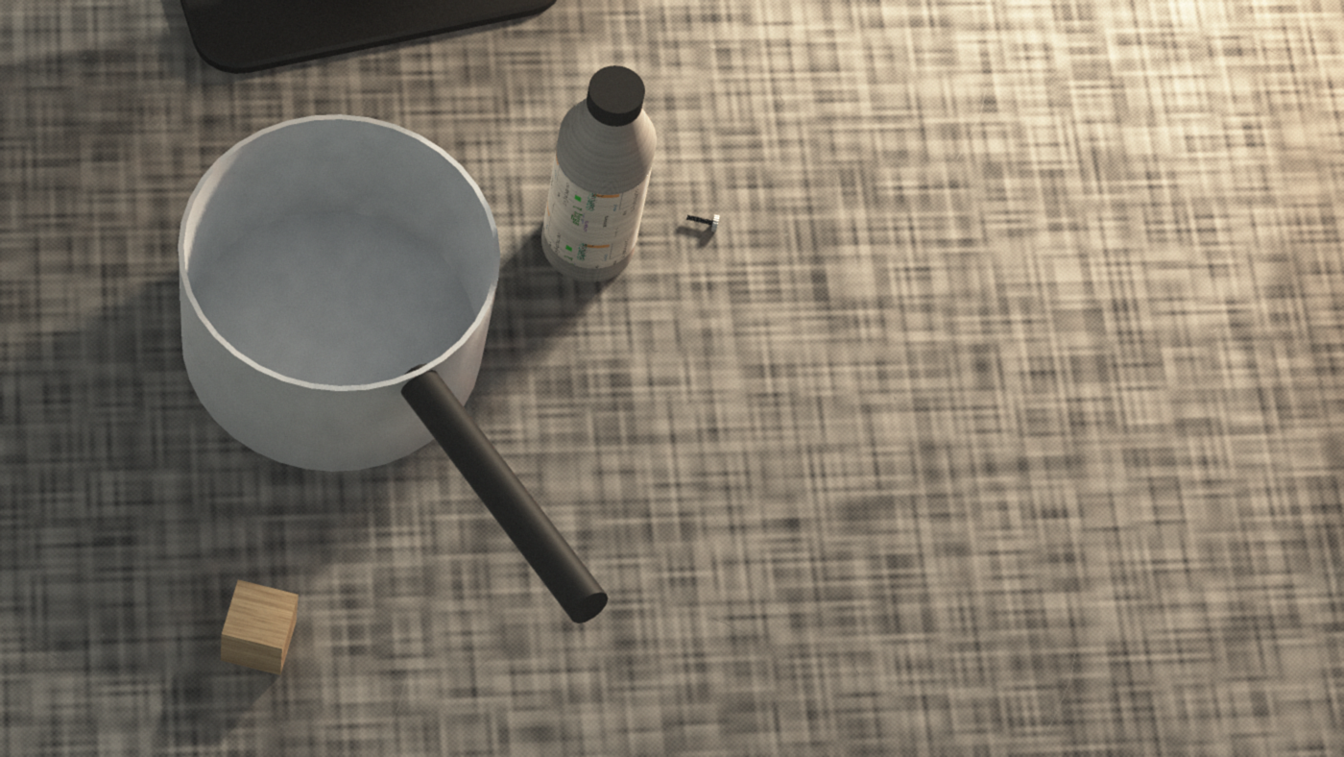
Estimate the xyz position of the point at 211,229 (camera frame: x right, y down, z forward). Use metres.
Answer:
(-0.250, -0.081, 2.159)

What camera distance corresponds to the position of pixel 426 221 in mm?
2196

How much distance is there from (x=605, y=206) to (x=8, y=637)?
39.2 cm

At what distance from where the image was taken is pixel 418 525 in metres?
2.13

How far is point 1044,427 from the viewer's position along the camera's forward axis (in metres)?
2.21

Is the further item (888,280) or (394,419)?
(888,280)

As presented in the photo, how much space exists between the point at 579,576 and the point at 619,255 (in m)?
0.27

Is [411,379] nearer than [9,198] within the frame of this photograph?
Yes

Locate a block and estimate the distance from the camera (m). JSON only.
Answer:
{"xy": [258, 627], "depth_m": 2.056}

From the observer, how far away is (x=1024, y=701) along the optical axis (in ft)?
6.96

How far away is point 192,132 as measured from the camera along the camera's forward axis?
2235mm

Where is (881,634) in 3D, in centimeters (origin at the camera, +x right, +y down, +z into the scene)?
(11.3, 13.7, 213.2)

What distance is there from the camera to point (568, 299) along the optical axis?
2211mm

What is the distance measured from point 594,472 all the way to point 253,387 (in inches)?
7.88

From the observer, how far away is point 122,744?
2051mm

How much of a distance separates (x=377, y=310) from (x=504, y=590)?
0.18 metres

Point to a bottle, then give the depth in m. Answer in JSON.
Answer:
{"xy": [600, 179], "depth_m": 2.123}

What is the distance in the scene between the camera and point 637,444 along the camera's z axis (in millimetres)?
2171
